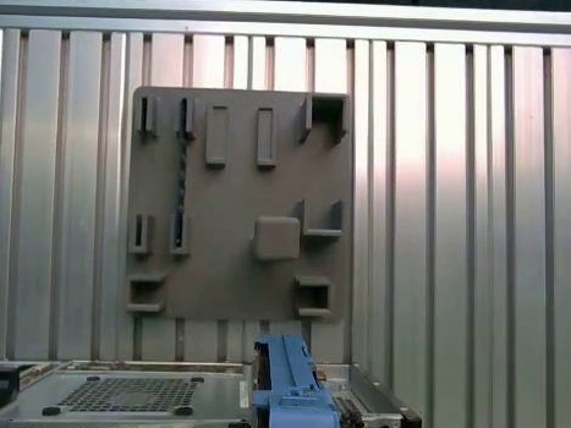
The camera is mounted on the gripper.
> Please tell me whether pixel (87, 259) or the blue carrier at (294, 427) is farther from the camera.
Pixel (87, 259).
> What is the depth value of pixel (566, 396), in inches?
18.4in.
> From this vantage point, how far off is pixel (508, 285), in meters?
0.474m.
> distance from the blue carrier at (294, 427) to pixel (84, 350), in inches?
14.6in.
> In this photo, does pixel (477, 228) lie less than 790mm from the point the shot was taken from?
Yes.
